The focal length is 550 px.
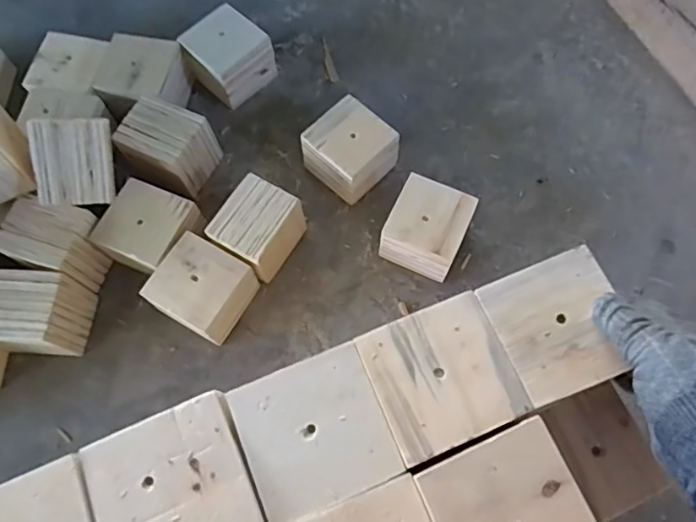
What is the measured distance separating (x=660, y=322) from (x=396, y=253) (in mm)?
378

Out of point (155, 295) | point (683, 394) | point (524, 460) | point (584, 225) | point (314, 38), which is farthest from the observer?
point (314, 38)

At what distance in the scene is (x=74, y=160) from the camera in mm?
632

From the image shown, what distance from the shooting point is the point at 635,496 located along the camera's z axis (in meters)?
0.400

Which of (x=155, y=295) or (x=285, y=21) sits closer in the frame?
(x=155, y=295)

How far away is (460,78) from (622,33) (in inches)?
10.80

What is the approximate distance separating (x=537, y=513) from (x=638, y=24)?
79.8 cm

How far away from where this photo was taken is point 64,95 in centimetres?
76.5

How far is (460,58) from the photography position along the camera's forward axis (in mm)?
849

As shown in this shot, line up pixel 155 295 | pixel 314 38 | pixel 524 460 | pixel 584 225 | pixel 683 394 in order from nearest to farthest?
pixel 683 394, pixel 524 460, pixel 155 295, pixel 584 225, pixel 314 38

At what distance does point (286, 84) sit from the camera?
2.761 ft

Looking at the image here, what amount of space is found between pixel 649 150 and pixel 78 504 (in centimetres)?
78.6

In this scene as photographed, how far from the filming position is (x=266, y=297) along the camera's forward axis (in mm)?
703

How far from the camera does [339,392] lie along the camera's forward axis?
36.1 centimetres

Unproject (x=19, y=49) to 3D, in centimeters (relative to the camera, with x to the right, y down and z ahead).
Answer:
(-50.6, -32.6, 87.4)

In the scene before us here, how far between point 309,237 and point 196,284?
0.560 feet

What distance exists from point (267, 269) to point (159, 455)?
14.22 inches

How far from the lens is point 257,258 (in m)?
0.637

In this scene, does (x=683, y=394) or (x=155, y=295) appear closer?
(x=683, y=394)

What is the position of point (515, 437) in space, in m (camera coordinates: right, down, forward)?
(0.106, 0.112, 0.344)

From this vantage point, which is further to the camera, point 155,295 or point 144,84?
point 144,84

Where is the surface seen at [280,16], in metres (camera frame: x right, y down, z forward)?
(-0.109, -0.393, 0.892)

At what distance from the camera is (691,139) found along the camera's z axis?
773mm
